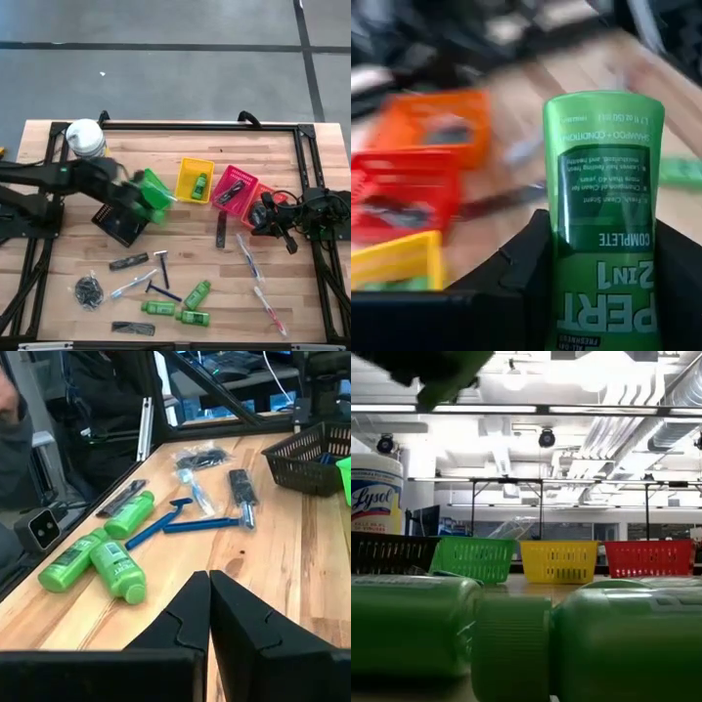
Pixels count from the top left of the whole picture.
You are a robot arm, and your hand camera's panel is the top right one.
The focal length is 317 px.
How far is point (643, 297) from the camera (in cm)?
7.9
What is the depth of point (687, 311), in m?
0.071
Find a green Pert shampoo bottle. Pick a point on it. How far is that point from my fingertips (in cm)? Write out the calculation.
Where the fingertips would meet: pixel (598, 233), depth ~ 11.0 cm
Green Pert shampoo bottle: pixel (602, 195), depth ~ 8.3 cm
Forward = object depth - fingertip depth = 8.3 - 11.0 = -2.7 cm
Right of the fingertips ~ -0.1 cm
Down from the fingertips ~ -1.5 cm
Distance = sqrt(forward**2 + right**2 + down**2) = sqrt((-2.7)**2 + (-0.1)**2 + (-1.5)**2) = 3.1 cm
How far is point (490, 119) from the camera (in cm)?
51.6
